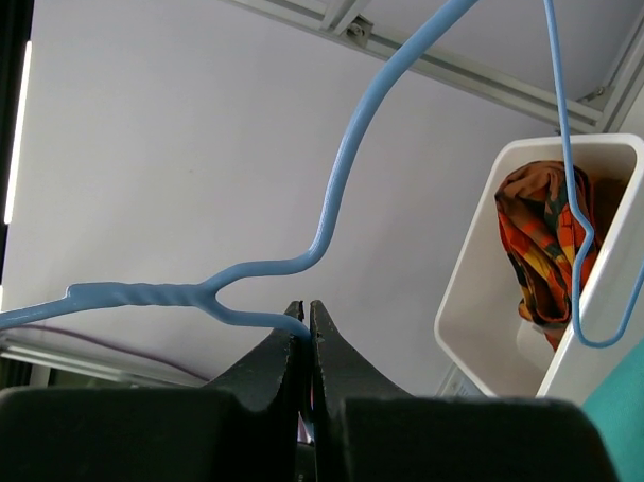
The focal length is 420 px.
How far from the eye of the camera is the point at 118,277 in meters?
0.787

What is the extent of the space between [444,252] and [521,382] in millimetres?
297

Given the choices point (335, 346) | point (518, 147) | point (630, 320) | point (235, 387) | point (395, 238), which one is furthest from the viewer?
point (395, 238)

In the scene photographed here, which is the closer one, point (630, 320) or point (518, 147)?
point (630, 320)

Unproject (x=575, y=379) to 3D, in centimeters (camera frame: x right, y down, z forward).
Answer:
(28.2, 15.5, 45.9)

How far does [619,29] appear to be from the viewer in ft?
2.327

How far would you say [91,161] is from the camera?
71.1cm

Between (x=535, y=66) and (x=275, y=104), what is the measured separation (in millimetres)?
444

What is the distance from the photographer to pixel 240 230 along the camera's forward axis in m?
0.778

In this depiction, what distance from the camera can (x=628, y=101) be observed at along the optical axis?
64.9 cm

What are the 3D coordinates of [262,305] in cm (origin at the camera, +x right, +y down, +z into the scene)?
(-12.0, 13.0, 83.6)

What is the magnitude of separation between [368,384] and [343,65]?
69.5 centimetres

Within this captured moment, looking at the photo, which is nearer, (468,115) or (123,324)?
(468,115)

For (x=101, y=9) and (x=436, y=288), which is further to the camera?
(x=436, y=288)

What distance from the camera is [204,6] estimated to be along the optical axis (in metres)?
0.645

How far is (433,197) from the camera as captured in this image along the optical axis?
31.01 inches

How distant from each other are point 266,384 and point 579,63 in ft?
2.808

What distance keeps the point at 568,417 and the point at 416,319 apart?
0.875 metres

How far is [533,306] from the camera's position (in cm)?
48.7

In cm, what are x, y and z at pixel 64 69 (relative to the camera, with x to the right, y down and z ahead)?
(-41.5, -27.7, 65.8)

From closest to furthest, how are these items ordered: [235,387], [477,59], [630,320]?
[235,387], [630,320], [477,59]

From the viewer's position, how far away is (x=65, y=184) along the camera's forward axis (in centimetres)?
72.0

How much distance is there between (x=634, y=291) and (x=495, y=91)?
34.2cm
